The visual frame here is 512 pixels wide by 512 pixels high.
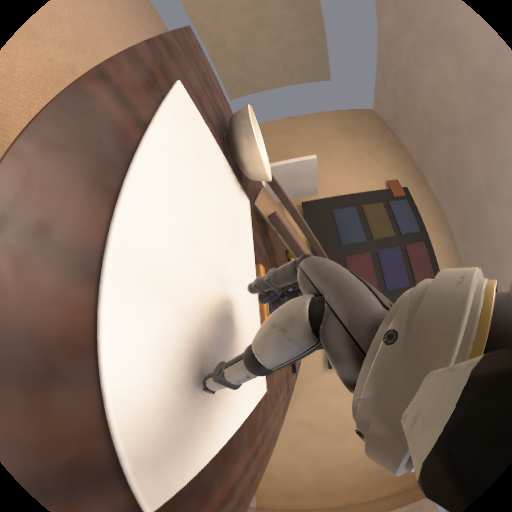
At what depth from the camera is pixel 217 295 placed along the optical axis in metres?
0.170

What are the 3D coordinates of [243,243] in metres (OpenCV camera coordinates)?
(-0.018, -0.018, 0.282)

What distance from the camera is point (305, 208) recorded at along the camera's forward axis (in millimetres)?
2025

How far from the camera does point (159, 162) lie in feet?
0.369

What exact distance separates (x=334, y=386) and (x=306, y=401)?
0.296 m

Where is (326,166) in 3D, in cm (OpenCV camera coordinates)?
(88.3, -112.2, 220.2)

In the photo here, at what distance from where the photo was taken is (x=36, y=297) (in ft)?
0.119

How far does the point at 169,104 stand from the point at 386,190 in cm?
238.9

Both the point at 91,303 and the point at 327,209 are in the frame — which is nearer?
the point at 91,303

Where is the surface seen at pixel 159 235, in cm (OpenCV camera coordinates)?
(-5.7, -1.2, 10.7)

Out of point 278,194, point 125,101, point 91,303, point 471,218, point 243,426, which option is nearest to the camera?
point 91,303

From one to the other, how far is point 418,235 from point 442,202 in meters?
0.636

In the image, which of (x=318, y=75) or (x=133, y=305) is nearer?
(x=133, y=305)

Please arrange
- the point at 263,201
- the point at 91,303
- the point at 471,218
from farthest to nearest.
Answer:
the point at 471,218 > the point at 263,201 > the point at 91,303

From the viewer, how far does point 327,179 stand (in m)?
2.138

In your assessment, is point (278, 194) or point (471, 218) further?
point (471, 218)

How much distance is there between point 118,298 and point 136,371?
0.114 feet

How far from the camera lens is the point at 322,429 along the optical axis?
1.302 metres

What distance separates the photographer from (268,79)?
137.28 inches

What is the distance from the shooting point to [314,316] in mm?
71

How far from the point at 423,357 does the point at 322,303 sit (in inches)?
1.95

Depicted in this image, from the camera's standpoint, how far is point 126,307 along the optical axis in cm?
7.4
